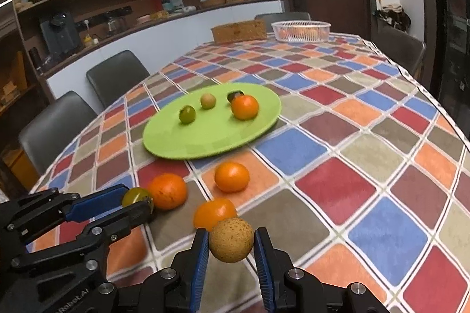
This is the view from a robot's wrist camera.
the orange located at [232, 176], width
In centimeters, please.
~3.5cm.
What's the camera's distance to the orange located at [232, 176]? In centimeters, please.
~20.3cm.
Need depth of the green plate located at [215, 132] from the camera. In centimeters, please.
~29.8cm.
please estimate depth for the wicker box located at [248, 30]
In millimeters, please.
~804mm.
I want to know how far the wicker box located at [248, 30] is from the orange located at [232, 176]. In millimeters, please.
~911mm.
